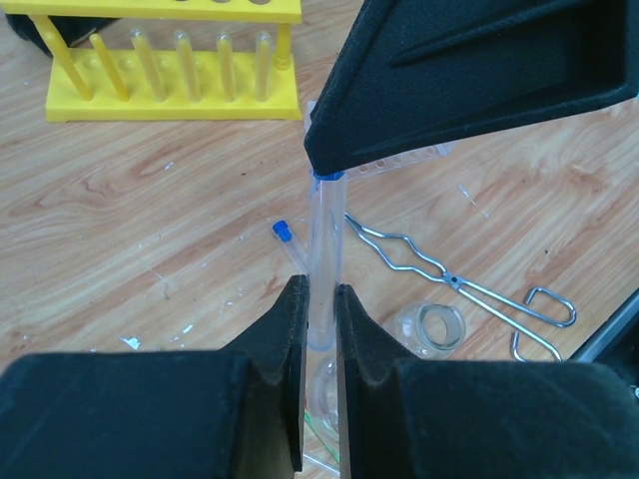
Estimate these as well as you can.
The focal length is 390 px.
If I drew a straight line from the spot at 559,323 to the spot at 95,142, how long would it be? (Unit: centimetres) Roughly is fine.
46
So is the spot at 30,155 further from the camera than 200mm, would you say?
Yes
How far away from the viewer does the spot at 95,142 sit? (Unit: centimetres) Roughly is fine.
36
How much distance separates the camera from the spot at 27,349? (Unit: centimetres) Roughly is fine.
29
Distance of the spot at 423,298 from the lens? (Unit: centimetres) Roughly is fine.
35
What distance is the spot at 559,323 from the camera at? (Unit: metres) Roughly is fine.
0.35
